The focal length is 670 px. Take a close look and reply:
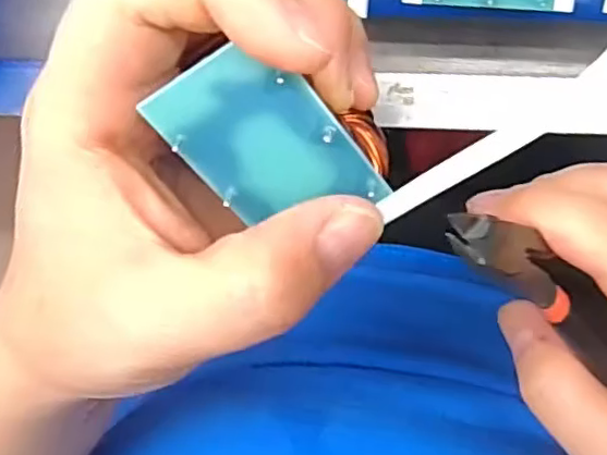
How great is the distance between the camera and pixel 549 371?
0.170m

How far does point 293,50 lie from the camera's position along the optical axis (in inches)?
4.71

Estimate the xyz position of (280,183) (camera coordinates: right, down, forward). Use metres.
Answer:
(-0.004, -0.010, 0.144)

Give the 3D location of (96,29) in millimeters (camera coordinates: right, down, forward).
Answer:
(-36, -37, 129)

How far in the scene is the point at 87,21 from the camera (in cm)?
12.9

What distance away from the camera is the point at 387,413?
266mm

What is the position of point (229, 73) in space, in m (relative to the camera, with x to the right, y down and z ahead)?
(-0.013, -0.030, 0.132)

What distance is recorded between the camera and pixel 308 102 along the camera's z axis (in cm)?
13.4

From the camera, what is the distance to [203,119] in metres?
0.138

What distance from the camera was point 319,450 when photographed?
0.260 meters

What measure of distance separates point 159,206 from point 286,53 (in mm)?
47

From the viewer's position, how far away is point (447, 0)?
183 millimetres

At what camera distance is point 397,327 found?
0.983 feet
